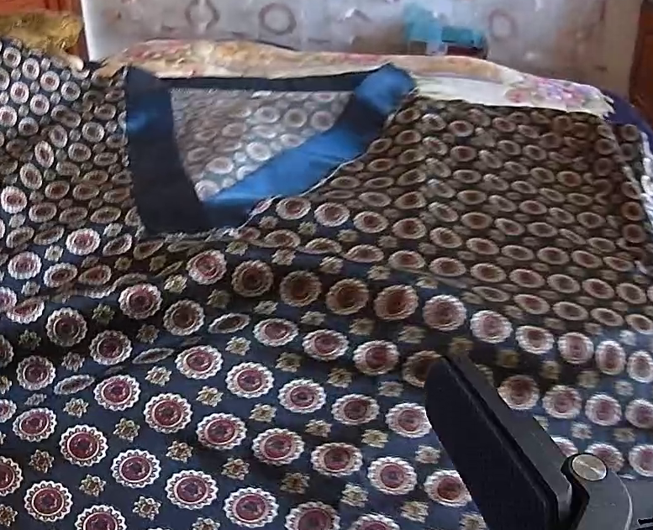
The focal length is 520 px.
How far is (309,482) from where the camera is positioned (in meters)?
0.196

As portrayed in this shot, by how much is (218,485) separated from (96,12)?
237.5 centimetres

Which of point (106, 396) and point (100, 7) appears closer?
point (106, 396)

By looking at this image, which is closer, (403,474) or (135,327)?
(403,474)

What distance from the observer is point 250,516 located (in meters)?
0.182

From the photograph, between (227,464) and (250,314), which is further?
(250,314)

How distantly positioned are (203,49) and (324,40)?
0.759 m

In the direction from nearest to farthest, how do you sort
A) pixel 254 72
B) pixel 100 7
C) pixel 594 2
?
1. pixel 254 72
2. pixel 594 2
3. pixel 100 7

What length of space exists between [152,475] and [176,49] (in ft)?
4.682

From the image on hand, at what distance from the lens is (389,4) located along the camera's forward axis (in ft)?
6.068

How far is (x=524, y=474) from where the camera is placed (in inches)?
3.23

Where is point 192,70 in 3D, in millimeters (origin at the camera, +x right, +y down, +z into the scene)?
(-332, -497, 1228)

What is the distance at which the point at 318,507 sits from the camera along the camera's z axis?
18.8 cm

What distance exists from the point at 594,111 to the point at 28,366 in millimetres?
1369

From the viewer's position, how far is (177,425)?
210 mm

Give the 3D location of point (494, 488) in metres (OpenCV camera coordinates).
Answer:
(0.034, 0.043, 0.091)

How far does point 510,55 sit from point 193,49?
1249mm

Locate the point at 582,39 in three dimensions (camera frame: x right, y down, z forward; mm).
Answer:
(1074, -833, 1758)

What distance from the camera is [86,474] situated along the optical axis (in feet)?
0.599

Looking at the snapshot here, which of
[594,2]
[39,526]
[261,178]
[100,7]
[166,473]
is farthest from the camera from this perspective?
[100,7]

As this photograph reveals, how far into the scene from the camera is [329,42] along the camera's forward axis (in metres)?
1.977

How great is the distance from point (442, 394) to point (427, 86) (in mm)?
1210

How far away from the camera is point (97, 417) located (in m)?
0.206
